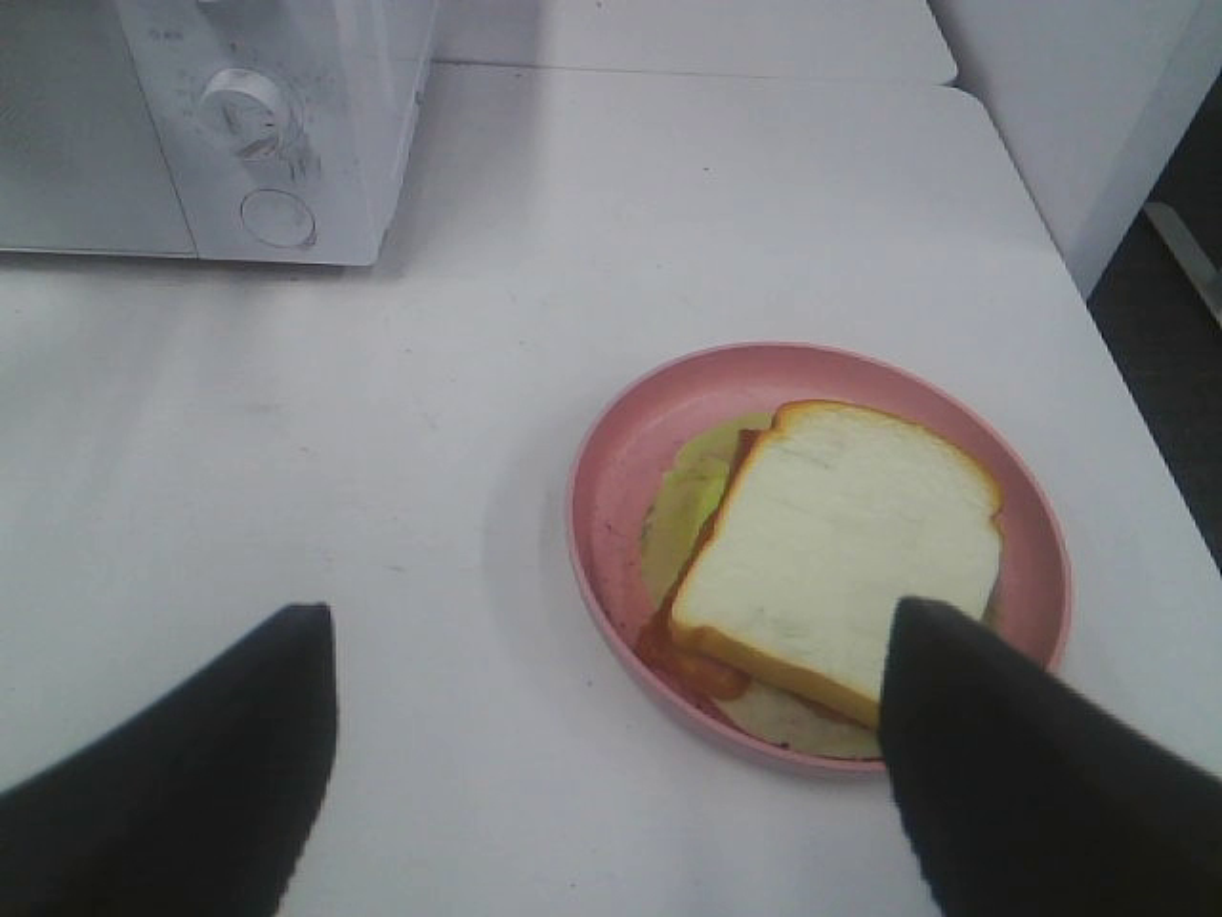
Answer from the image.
[request] If the photo were rotated 360 degrees, which side would the round button at pixel column 277, row 218 end up on, right or left?
[reply] left
[request] Want the round button at pixel column 277, row 218 closer to the image centre? Push it from which side, left or right?
[reply] left
